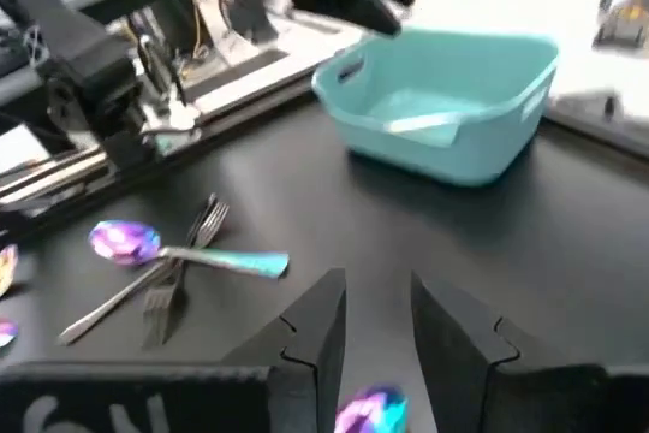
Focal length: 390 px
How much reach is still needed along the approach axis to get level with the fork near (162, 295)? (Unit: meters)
Approx. 0.184 m.
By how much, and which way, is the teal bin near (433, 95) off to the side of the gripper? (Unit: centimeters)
9.4 cm right.
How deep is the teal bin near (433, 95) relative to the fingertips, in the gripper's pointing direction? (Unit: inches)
Approx. 14.8 in.
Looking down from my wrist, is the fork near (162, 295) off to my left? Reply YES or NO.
YES.
